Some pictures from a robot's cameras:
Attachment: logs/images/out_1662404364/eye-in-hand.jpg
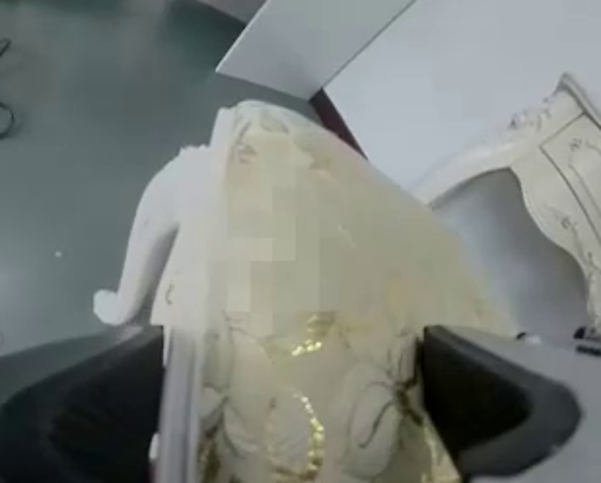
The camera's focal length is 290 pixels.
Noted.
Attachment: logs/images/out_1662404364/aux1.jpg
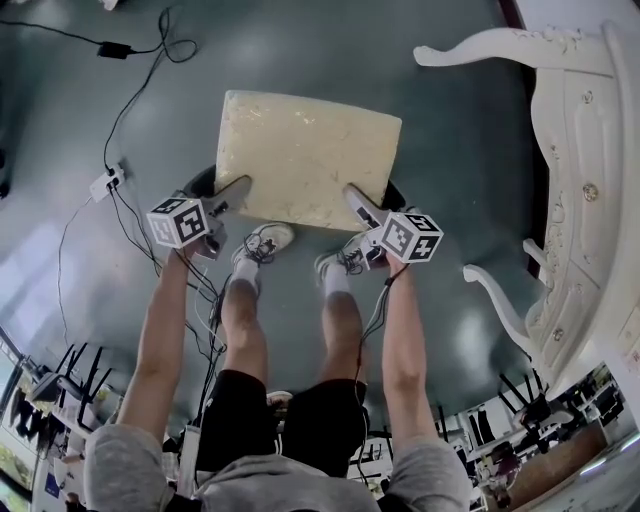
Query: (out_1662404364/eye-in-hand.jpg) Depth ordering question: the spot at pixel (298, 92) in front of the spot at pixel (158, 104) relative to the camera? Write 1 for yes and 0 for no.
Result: 0
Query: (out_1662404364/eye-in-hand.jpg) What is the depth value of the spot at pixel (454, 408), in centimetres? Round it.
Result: 10 centimeters.
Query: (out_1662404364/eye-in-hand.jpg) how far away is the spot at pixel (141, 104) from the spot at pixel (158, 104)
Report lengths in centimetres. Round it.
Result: 5 centimeters.
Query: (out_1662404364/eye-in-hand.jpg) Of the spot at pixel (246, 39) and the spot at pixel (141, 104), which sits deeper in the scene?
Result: The spot at pixel (246, 39).
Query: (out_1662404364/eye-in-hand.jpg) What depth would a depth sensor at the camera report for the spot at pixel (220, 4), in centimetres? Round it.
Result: 115 centimeters.
